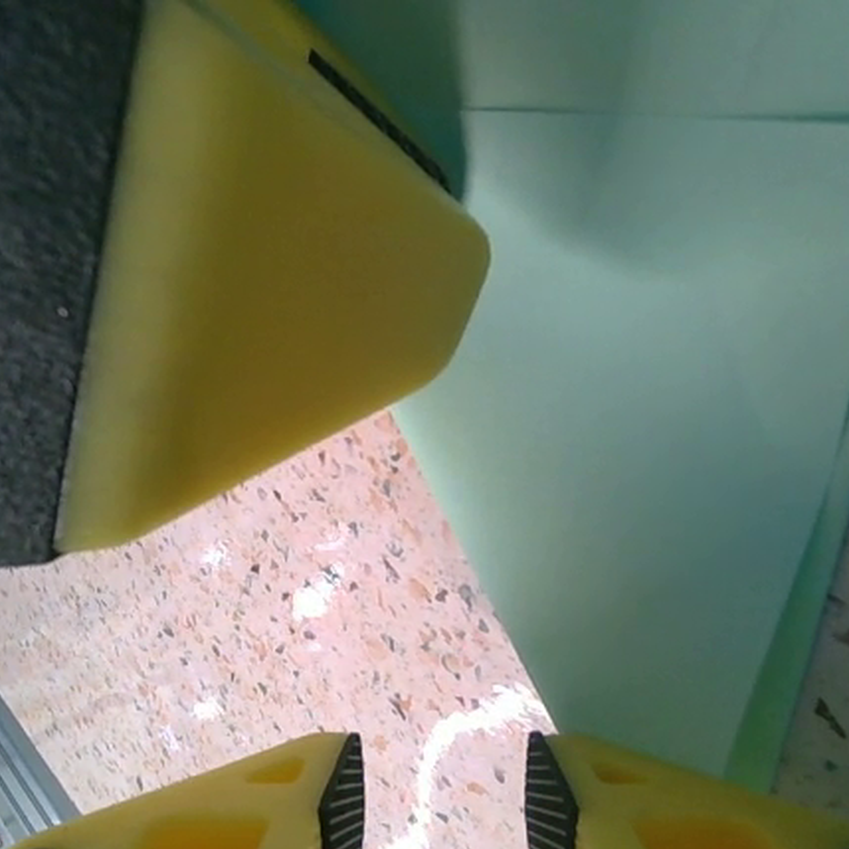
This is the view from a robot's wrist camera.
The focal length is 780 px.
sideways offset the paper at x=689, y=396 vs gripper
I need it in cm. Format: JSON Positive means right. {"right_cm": 2.5}
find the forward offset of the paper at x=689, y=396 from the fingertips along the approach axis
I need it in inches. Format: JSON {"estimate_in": 0.3}
